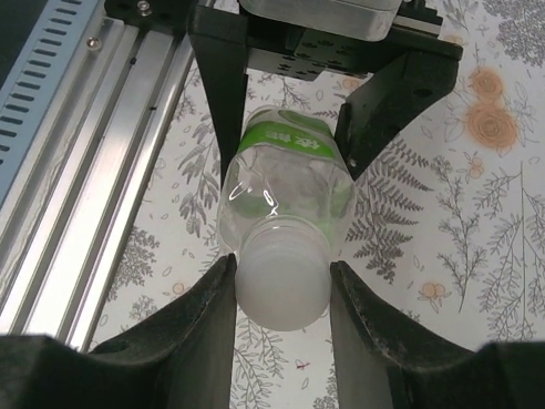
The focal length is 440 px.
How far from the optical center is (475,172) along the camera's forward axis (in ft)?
1.12

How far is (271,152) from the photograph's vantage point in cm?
18.6

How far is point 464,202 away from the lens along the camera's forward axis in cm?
33.1

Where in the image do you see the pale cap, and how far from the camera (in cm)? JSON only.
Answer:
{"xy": [283, 277], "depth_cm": 13.7}

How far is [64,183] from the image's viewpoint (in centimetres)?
32.3

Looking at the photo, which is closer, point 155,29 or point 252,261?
point 252,261

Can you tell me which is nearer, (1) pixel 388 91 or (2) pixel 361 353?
(2) pixel 361 353

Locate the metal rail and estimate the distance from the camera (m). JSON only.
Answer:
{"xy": [100, 116], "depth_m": 0.344}

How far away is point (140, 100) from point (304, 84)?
13.3cm

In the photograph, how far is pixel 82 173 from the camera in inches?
13.04

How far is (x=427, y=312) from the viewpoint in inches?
11.80

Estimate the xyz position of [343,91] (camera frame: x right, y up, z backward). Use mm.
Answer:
(60, 94, -362)

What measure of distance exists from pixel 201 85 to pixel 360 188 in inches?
6.04

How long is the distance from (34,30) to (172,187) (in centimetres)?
18.5

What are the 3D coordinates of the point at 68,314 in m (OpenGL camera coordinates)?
(-0.135, -0.073, -0.290)

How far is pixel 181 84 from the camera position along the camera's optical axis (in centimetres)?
35.8

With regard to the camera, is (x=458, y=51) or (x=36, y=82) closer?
(x=458, y=51)

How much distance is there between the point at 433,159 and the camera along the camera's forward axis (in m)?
0.34

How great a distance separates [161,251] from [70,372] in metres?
0.27
